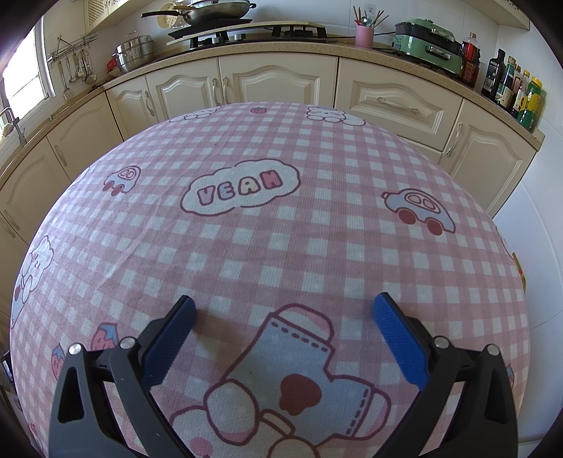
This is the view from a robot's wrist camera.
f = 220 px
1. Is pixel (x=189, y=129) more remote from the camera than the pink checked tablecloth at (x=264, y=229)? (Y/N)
Y.
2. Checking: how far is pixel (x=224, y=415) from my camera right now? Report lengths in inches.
2.9 inches.
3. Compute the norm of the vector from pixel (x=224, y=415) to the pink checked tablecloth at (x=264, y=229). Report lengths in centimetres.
11.2 centimetres.
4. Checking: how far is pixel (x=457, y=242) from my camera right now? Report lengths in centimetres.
13.1 centimetres.
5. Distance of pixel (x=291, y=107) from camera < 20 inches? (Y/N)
Y.
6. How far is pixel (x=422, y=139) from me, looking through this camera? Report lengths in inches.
20.6 inches.
